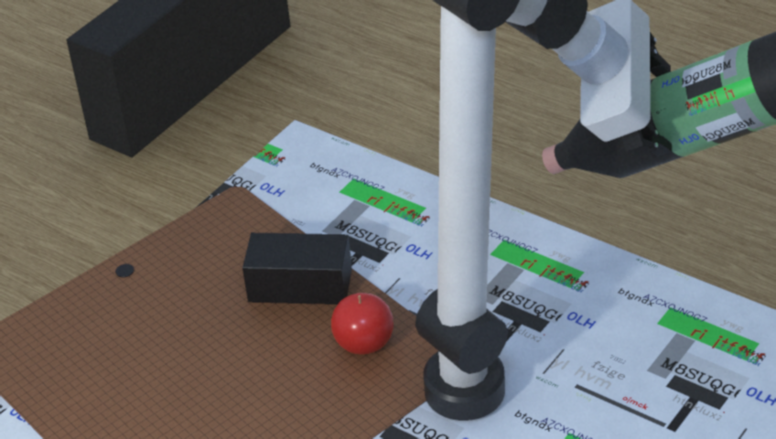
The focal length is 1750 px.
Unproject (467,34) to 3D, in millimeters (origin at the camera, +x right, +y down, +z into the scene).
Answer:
(70, -163, 1539)

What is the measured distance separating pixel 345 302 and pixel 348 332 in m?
0.035

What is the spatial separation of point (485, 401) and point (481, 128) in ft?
1.110

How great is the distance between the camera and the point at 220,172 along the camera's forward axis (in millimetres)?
3477

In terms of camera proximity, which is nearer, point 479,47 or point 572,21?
point 479,47

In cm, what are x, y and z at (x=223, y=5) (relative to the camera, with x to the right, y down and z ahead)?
(-33.8, -44.2, 360.2)

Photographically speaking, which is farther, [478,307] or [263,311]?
[263,311]

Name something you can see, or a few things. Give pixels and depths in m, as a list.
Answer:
- coin (124, 270): 2.033 m

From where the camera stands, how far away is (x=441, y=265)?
1.722 meters

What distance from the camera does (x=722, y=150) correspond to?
11.232 feet

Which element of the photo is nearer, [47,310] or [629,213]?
[47,310]

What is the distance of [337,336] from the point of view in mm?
1882

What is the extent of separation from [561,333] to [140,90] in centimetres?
174.1

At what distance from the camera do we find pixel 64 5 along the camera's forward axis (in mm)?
3966

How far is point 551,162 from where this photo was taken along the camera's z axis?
1.904 metres

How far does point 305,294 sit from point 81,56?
159.1 cm

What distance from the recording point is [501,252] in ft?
6.621

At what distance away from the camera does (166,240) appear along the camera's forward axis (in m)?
2.070
